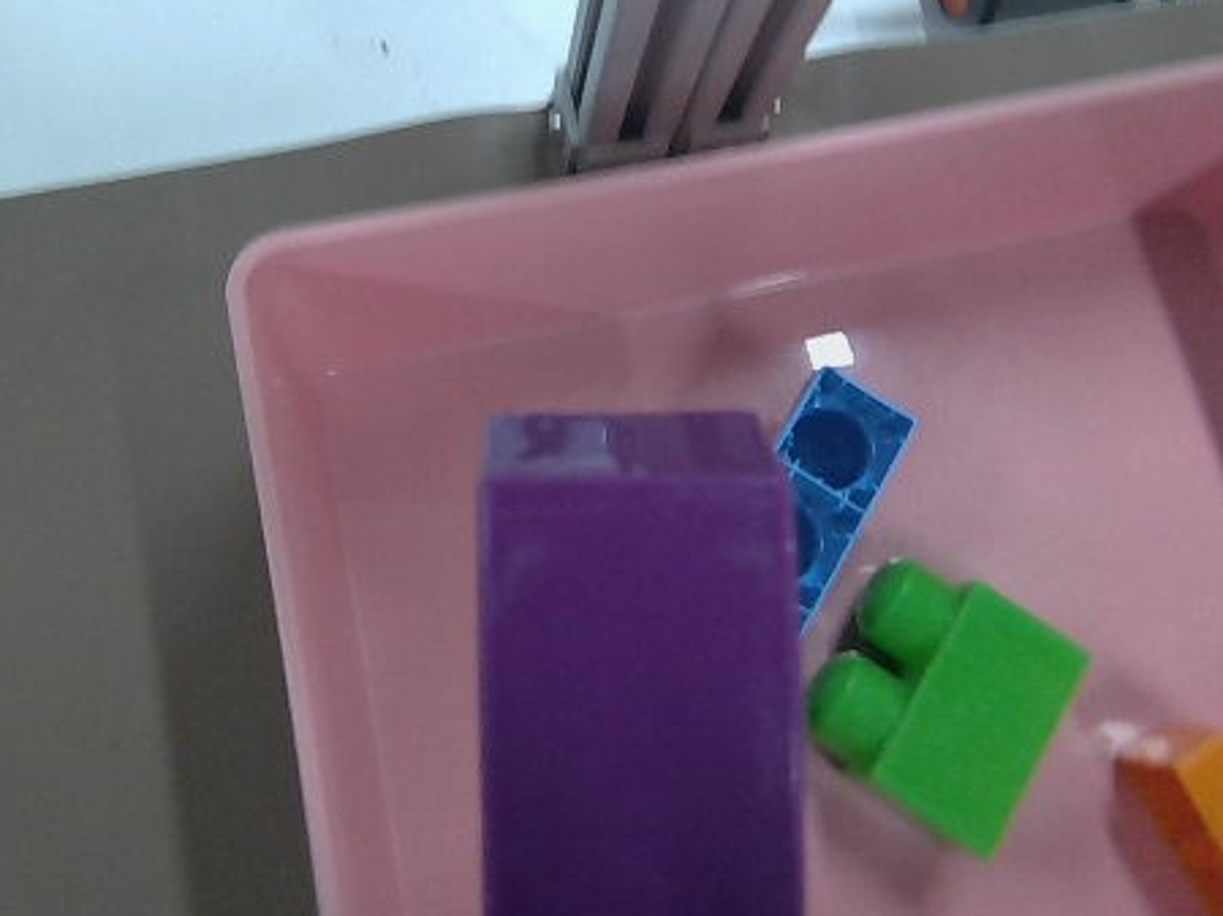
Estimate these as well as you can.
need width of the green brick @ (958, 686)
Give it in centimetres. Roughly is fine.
5
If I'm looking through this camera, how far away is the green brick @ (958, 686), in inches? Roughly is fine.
13
